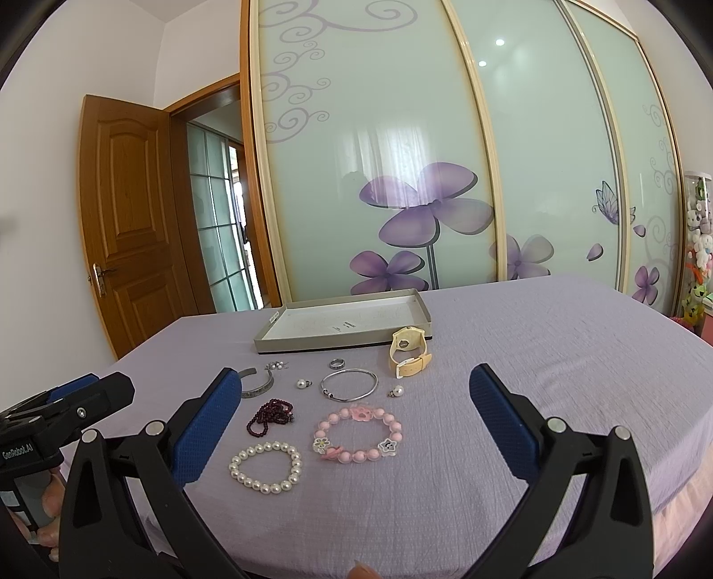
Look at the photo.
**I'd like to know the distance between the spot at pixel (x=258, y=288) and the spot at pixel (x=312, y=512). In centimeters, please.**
342.1

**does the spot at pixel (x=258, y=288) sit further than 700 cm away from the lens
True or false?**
false

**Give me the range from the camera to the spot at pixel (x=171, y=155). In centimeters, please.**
149.1

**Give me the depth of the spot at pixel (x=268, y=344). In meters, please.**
0.438

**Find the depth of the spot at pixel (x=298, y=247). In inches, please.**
38.6

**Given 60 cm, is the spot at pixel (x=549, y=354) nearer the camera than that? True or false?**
true

